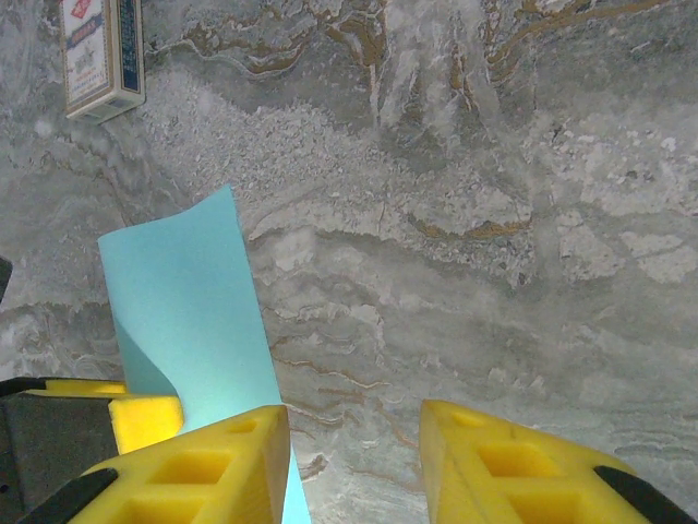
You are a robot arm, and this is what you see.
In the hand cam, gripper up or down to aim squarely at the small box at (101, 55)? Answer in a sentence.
Go up.
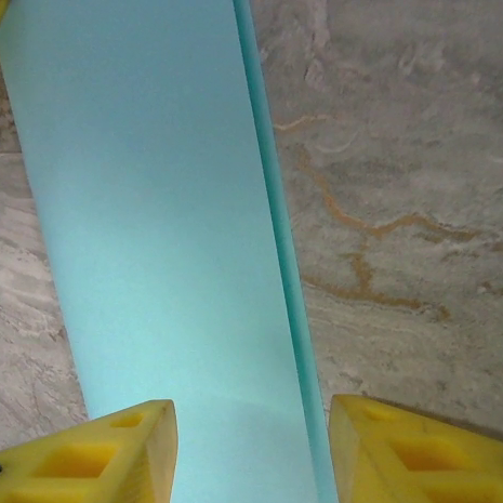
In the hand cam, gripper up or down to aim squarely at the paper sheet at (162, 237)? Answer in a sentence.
Go up.
